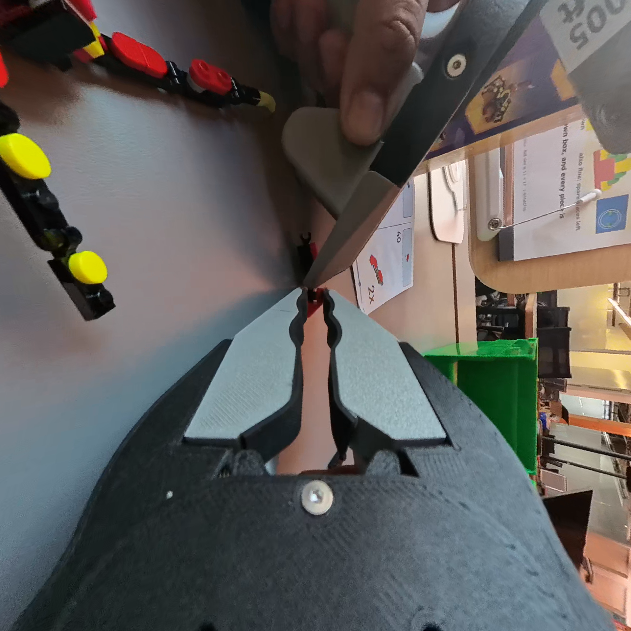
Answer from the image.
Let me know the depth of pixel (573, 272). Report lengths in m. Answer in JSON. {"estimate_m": 0.268}
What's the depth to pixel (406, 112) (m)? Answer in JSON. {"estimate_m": 0.093}
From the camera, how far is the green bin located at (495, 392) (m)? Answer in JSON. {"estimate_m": 0.438}
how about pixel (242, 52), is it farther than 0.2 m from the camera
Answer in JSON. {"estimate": false}
